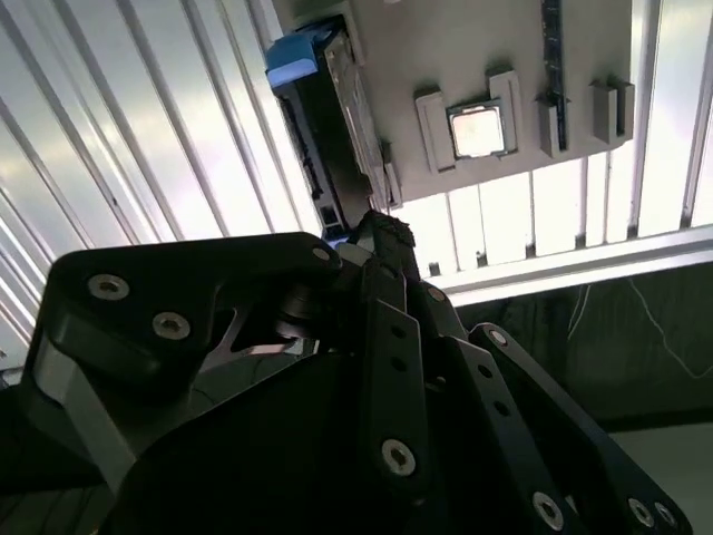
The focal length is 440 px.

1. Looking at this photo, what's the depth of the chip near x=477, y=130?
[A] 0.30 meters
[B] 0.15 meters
[A]
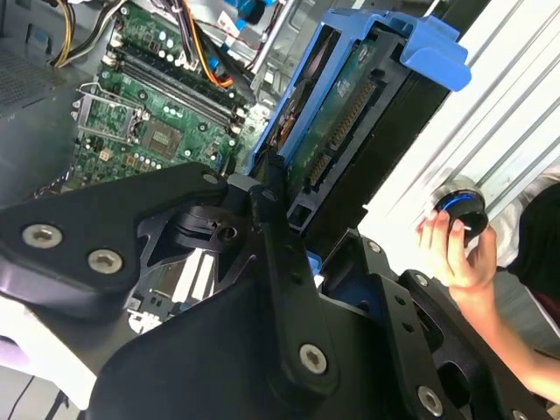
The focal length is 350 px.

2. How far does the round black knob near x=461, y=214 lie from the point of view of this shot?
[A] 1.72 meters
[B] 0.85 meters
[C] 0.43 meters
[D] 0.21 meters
[C]
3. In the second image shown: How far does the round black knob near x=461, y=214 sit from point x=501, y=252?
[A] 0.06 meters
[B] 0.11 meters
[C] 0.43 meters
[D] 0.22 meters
[C]
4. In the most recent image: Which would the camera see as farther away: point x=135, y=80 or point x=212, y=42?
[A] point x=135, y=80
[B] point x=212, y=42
[A]
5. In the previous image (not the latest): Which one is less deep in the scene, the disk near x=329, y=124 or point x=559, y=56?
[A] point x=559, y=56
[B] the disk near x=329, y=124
[B]
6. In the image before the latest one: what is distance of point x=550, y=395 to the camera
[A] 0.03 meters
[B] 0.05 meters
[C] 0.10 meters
[C]
